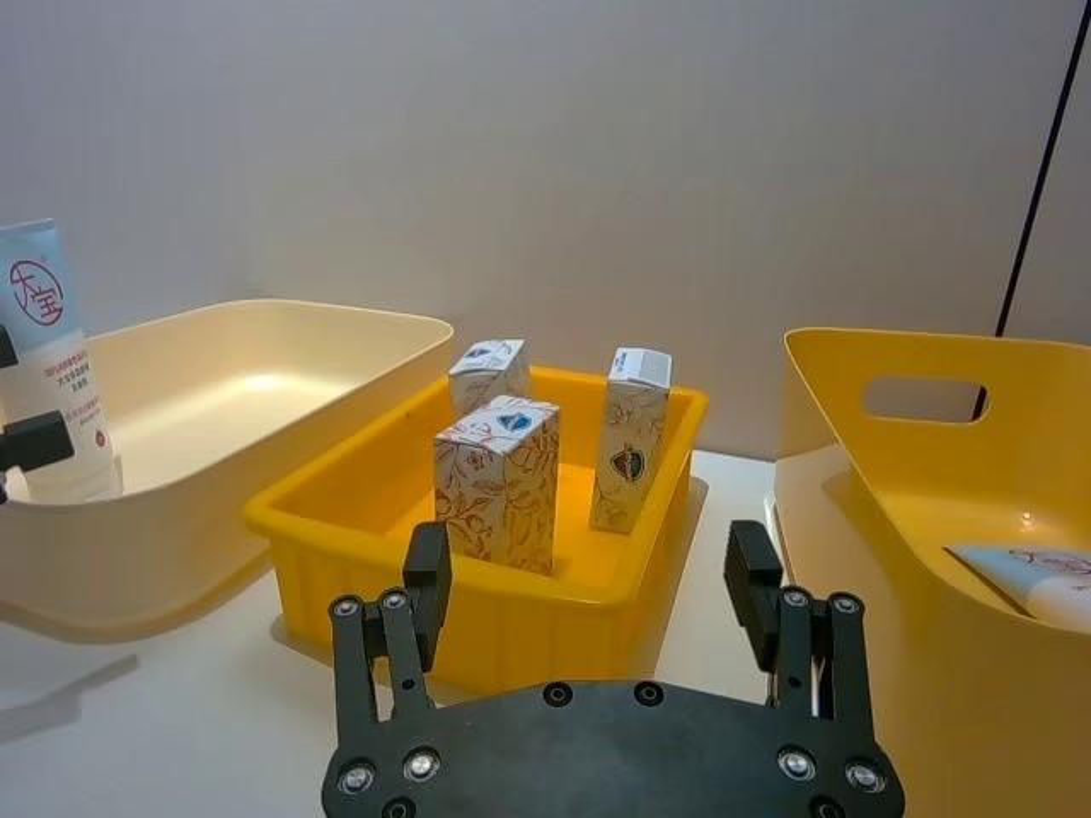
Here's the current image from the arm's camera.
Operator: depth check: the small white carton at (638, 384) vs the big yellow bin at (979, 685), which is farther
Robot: small white carton
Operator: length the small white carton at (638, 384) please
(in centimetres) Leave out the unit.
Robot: 11.0
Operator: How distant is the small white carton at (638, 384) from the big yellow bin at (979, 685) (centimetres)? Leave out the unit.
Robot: 22.0
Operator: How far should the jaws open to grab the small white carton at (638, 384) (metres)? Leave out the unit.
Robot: 0.034
